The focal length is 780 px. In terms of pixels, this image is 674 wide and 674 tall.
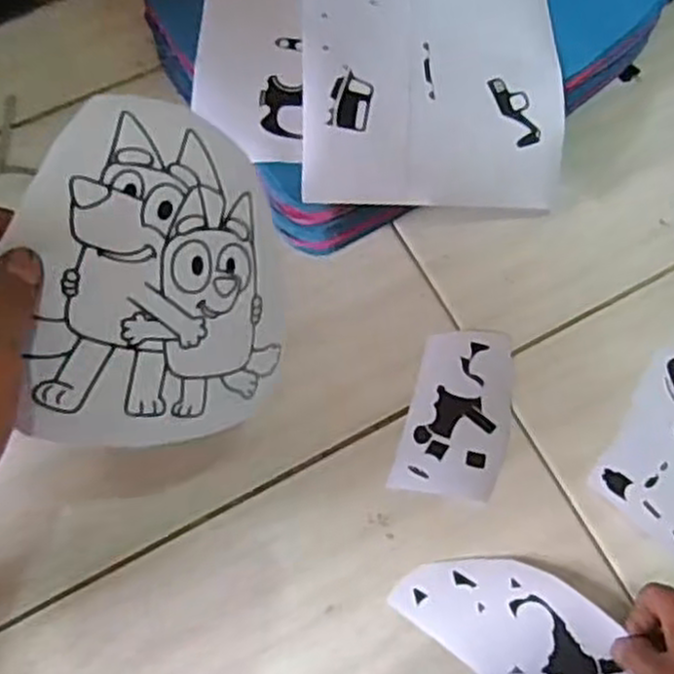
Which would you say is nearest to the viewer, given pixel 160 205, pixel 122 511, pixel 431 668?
pixel 160 205

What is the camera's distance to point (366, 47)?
0.634 meters

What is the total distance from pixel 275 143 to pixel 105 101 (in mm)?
264

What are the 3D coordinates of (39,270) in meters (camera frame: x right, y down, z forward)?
(-0.123, -0.028, 0.333)

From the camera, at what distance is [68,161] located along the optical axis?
1.105 ft

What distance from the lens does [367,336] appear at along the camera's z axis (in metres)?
0.603

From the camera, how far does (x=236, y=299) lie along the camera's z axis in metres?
0.393

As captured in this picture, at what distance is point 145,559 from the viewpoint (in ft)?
1.818

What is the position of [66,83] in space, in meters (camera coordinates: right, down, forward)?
(-0.247, -0.234, 0.729)

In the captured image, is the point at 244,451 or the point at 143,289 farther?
the point at 244,451

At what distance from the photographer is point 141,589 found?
1.787ft

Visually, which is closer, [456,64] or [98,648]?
[98,648]

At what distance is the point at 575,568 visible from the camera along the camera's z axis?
20.85 inches

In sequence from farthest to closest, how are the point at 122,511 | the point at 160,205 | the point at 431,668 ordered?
the point at 122,511
the point at 431,668
the point at 160,205

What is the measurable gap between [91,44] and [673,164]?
21.52 inches

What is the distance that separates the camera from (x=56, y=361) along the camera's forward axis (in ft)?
1.125

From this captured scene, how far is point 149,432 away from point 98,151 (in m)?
0.130

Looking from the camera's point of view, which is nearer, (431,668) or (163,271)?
(163,271)

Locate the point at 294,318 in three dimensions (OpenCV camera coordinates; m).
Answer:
(-0.032, -0.015, 0.609)

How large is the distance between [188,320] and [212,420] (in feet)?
0.180

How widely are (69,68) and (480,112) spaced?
392mm

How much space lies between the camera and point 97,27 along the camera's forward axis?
2.491 feet

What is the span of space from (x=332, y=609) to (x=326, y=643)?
0.021 m
